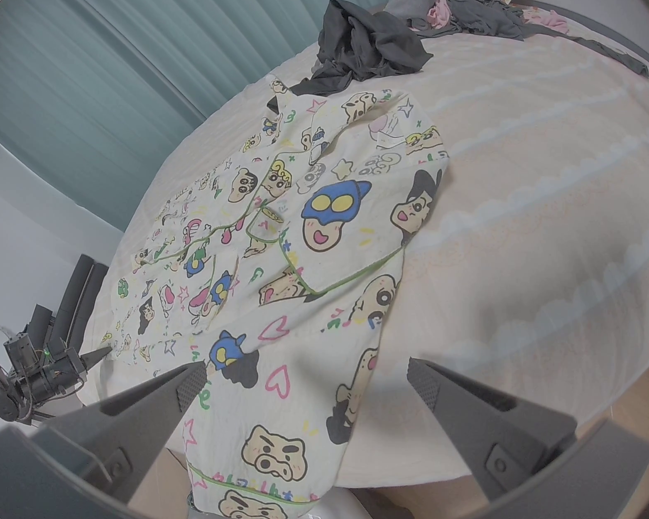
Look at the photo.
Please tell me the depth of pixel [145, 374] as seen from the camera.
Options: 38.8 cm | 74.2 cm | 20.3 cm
20.3 cm
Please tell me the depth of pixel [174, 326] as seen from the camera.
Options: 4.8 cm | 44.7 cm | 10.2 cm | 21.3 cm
21.3 cm
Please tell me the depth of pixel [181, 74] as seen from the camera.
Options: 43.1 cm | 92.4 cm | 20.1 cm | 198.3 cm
92.4 cm
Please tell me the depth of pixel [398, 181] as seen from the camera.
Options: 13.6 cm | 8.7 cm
13.6 cm
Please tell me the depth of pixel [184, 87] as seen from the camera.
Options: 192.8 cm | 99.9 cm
99.9 cm
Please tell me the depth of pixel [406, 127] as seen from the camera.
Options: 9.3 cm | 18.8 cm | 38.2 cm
18.8 cm
